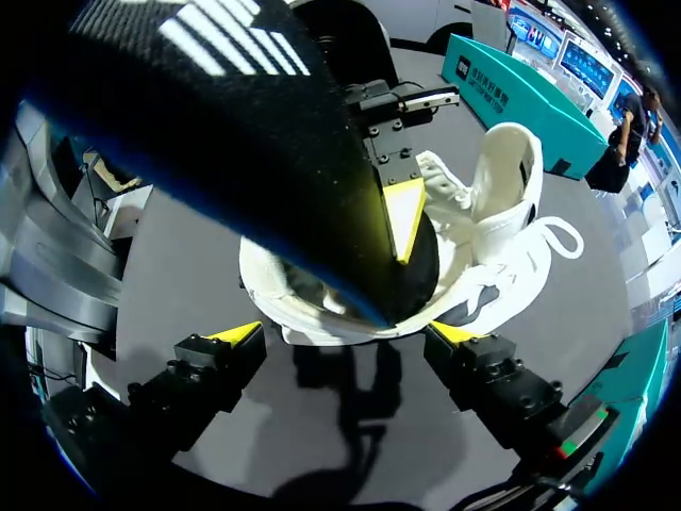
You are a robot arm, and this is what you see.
Distance of the surface at 485,84 from the lens?
[1] 0.51 meters
[2] 0.29 meters
2
Relative to the surface at 457,352, how far back does the surface at 527,335 sit?
[1] 0.05 meters
[2] 0.07 meters
[3] 0.11 meters
3
depth of the surface at 395,186
[1] 0.02 meters
[2] 0.22 meters
[3] 0.05 meters
[4] 0.10 meters
4
How far is the surface at 395,186 located from the surface at 158,240?
[1] 0.14 meters
[2] 0.31 meters
2
Would you say the surface at 158,240 lies more than 0.1 meters from where the camera is?
[1] Yes
[2] No
1
